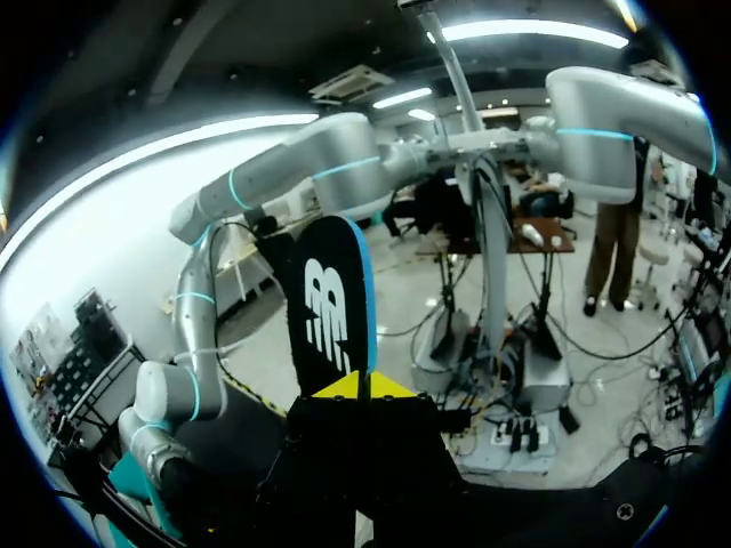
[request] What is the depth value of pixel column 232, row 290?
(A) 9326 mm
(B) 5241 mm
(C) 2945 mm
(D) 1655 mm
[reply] C
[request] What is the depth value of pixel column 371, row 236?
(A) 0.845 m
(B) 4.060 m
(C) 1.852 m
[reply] B
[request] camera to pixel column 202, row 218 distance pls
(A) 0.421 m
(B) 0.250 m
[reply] A
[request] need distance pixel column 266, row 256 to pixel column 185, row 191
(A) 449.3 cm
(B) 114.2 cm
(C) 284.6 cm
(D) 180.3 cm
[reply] D
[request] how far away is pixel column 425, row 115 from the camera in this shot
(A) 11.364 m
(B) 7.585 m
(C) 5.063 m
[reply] C
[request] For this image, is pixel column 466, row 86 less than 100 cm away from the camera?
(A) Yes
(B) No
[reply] A
